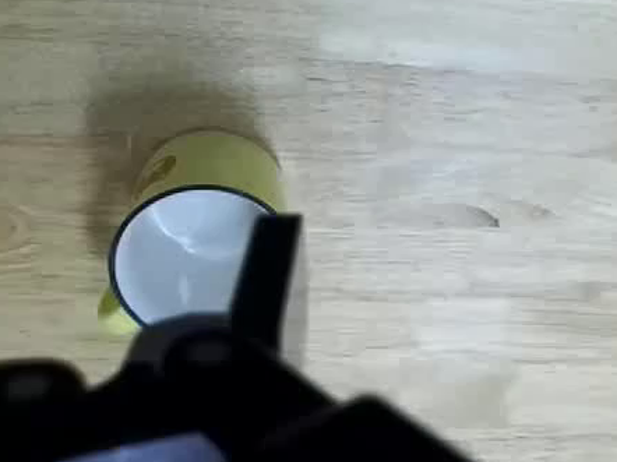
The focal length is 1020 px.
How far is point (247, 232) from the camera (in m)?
0.60
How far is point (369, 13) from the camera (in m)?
0.57
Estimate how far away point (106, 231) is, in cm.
60.4
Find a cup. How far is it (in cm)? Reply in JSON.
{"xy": [211, 176], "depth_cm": 51.8}
